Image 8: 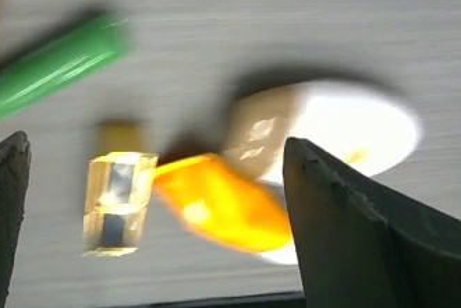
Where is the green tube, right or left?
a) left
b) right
a) left
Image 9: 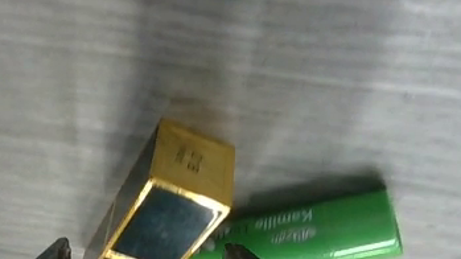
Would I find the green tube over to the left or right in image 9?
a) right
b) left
a) right
